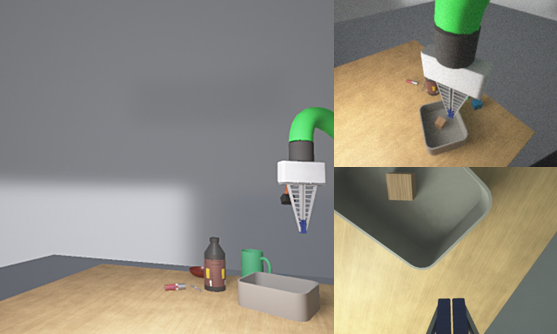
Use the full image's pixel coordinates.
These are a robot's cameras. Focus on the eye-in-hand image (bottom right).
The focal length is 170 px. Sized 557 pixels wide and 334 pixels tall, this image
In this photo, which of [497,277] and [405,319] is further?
[405,319]

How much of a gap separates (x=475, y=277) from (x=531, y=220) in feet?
0.450

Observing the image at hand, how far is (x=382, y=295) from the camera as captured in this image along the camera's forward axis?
35.4 cm

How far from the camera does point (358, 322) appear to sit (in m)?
0.395

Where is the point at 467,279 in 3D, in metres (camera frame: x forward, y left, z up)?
(0.329, -0.042, -0.055)

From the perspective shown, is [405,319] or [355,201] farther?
[405,319]

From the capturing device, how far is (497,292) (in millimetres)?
340

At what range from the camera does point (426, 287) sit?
1.116 ft

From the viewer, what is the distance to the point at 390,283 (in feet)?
1.114

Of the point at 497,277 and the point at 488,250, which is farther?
the point at 497,277

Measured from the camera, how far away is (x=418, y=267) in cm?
24.6

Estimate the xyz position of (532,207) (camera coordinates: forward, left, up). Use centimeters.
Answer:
(26.2, -13.3, 6.5)

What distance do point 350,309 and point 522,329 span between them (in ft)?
5.989

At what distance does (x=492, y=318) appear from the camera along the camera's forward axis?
37.5 cm

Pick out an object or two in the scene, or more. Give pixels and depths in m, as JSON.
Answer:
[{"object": "bin", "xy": [405, 221], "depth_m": 0.276}, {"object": "block", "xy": [401, 186], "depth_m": 0.222}]

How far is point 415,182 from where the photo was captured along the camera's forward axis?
24.5 centimetres

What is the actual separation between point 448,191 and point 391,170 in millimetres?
85

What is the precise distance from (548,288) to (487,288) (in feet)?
4.736
